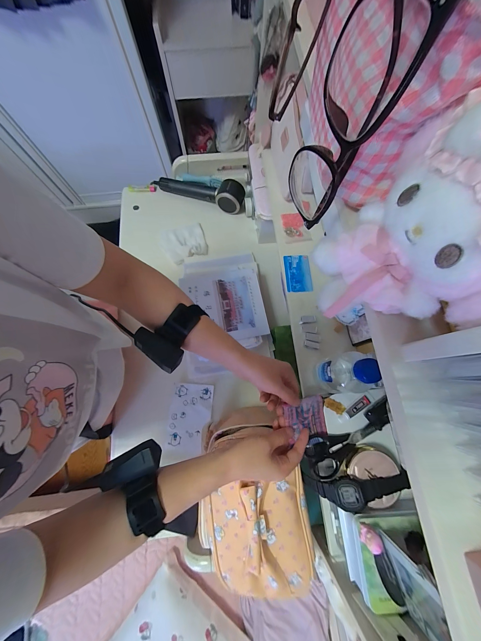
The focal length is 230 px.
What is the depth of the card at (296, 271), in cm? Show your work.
Endpoints: (298, 255), (298, 292)
Actual size ~ 8.0 cm
Size in the image = 292 - 255 = 37 px
Distance = focal length * actual size / size in the image = 230 * 8.0 / 37 = 49.7 cm
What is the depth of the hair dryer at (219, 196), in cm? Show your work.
Endpoints: (153, 181), (241, 211)
Actual size ~ 28.6 cm
Size in the image = sqrt((241 - 153)**2 + (211 - 181)**2) = 93 px
Distance = focal length * actual size / size in the image = 230 * 28.6 / 93 = 70.7 cm
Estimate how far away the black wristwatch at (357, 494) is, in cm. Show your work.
Endpoints: (308, 485), (409, 481)
Actual size ~ 14.2 cm
Size in the image = sqrt((409 - 308)**2 + (485 - 481)**2) = 101 px
Distance = focal length * actual size / size in the image = 230 * 14.2 / 101 = 32.3 cm
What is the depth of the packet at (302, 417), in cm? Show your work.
Endpoints: (282, 422), (324, 418)
Actual size ~ 6.6 cm
Size in the image = sqrt((324 - 282)**2 + (422 - 418)**2) = 42 px
Distance = focal length * actual size / size in the image = 230 * 6.6 / 42 = 36.1 cm
